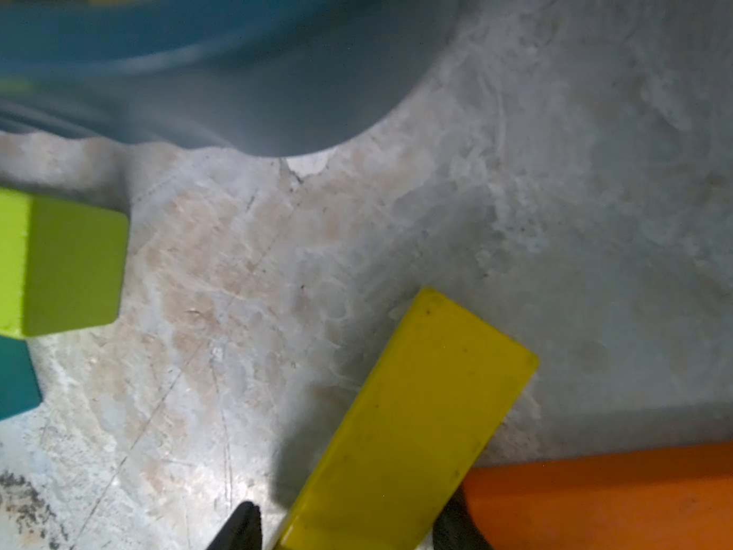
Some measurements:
Q1. When passing the orange block at (647, 524) over to the yellow bar, does the object travel leftward in the photo?
A1. yes

Q2. After the wrist spins the camera half a turn around its viewing axis, where would the orange block at (647, 524) be relative to the yellow bar: right or left?
A2. left

